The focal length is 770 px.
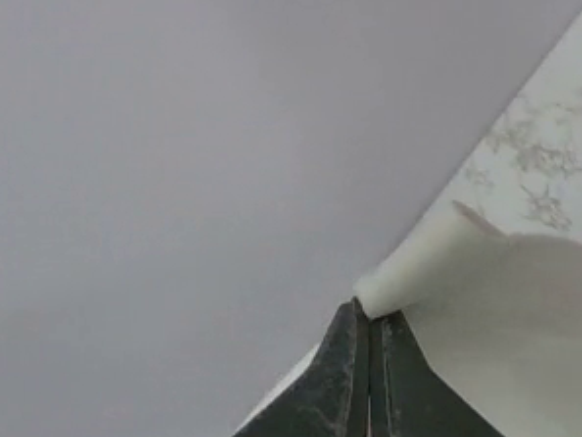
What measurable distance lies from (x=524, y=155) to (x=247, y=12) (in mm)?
262

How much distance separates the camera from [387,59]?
1.969ft

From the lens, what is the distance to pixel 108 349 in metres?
0.730

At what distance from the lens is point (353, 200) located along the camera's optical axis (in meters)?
0.692

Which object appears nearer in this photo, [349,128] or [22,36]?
[22,36]

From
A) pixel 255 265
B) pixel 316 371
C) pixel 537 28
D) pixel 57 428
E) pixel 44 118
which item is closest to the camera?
pixel 316 371

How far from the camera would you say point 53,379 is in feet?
2.407

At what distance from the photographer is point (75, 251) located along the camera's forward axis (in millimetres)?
642

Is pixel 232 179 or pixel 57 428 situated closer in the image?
pixel 232 179

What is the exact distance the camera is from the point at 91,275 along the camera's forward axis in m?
0.663

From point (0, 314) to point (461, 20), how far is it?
0.446m

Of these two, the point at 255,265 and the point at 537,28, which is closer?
the point at 537,28

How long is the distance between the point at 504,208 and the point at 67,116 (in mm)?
354

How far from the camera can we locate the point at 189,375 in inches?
31.01

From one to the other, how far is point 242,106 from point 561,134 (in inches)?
10.17

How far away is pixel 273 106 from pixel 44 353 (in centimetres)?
31.0

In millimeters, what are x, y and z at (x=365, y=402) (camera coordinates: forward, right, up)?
(98, 10, -24)

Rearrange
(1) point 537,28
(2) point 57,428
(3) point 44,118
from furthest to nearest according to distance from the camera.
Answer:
(2) point 57,428, (1) point 537,28, (3) point 44,118

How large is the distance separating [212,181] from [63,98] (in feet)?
0.448

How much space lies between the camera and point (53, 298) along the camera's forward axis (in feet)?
2.189

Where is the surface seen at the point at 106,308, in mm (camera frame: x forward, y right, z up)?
(694, -159, -79)

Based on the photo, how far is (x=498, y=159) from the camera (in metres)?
0.661

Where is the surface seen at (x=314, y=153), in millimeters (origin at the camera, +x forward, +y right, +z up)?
(645, 21, 54)
